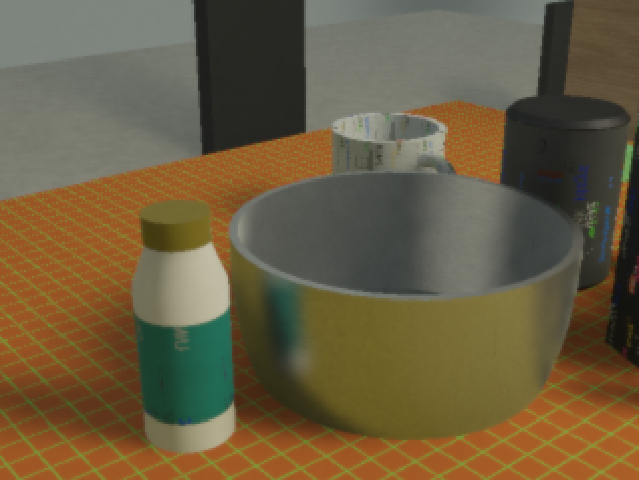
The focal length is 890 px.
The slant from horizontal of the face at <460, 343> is 88°.
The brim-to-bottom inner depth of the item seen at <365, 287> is 73 mm.
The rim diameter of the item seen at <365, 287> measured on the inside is 169 mm.
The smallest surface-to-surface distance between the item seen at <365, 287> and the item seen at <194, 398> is 15 mm.
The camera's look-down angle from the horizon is 22°.
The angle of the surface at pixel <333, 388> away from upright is 10°.
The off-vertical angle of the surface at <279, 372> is 11°.
